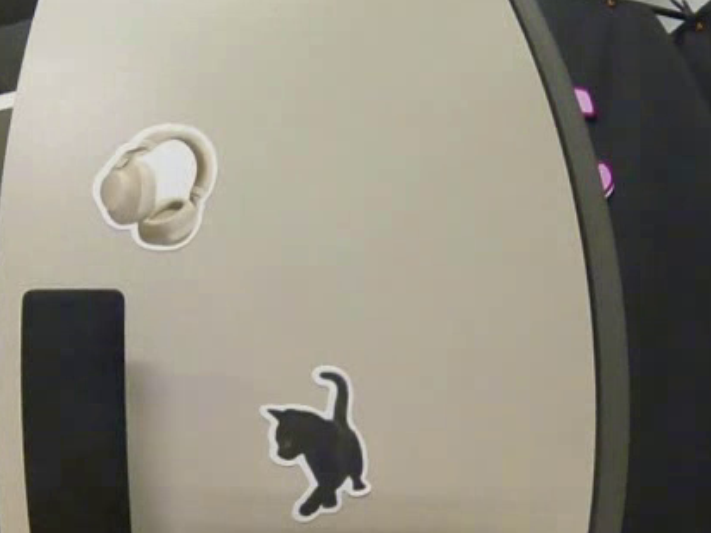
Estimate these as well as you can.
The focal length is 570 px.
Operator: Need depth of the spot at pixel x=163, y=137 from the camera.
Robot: Approximately 0.228 m
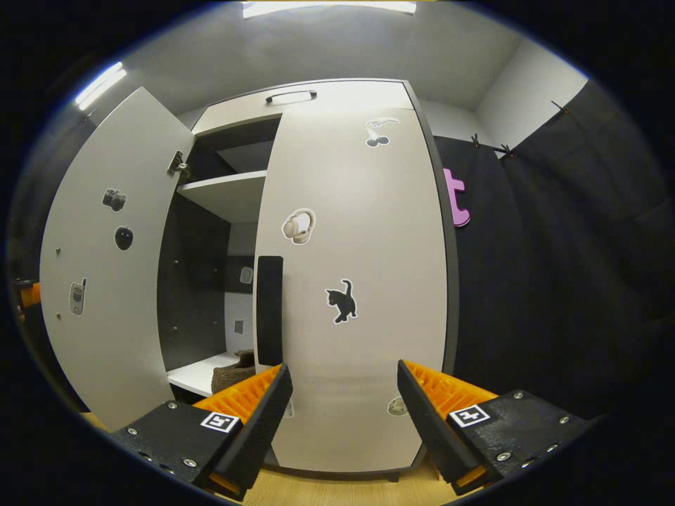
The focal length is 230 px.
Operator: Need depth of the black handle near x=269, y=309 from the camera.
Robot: Approximately 0.251 m
